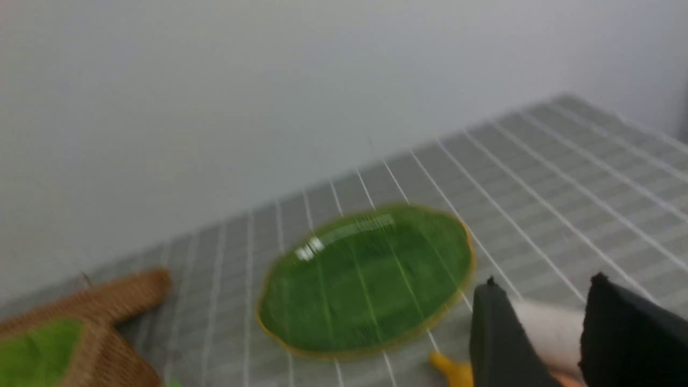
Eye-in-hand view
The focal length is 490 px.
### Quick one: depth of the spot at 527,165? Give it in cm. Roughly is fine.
About 67 centimetres.

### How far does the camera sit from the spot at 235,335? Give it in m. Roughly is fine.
About 0.54 metres.

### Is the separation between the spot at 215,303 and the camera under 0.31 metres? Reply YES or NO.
NO.

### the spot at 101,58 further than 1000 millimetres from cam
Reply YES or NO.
NO.

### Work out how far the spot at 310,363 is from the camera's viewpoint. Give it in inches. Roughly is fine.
About 19 inches.

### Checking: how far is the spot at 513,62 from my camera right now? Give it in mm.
About 741 millimetres.

